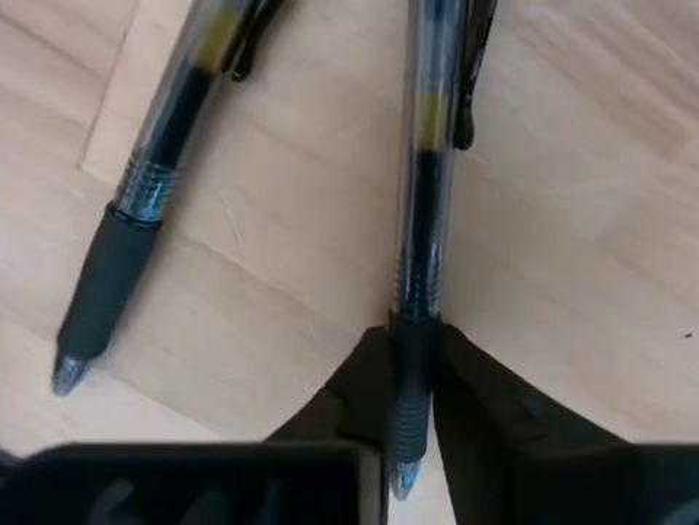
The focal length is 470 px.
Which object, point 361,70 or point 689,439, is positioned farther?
point 689,439

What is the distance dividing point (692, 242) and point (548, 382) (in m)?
0.04

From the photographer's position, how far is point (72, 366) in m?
0.10

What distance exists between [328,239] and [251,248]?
0.045ft

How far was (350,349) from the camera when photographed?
0.09 m

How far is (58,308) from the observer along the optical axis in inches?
3.83

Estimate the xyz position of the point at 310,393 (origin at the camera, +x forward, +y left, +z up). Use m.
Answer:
(0.093, 0.008, -0.026)

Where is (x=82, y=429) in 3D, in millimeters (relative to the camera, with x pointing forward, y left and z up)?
(109, 61, -38)

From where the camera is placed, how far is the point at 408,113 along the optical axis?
0.07 metres

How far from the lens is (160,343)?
3.63 inches

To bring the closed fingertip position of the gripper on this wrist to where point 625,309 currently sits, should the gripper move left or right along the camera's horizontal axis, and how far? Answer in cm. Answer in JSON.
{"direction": "right", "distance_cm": 3.9}

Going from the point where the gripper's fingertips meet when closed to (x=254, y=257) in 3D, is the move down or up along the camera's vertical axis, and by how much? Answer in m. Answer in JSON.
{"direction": "up", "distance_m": 0.020}

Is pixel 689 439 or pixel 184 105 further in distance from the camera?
pixel 689 439

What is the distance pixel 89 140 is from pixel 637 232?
97 mm

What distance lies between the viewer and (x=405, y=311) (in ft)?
0.28

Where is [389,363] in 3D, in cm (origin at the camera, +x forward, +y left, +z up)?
(8.4, -0.7, -1.8)

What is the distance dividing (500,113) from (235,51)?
4.1 cm

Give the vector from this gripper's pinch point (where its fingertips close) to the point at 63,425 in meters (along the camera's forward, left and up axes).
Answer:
(0.001, 0.079, -0.018)

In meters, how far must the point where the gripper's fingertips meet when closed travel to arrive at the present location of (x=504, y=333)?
0.02

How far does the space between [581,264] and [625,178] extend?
17 millimetres

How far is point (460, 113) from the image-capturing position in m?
0.07

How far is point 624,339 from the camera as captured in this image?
3.58 inches

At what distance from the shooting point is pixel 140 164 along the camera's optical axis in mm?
77

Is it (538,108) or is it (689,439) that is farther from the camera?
(689,439)

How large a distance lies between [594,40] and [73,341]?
10.5cm
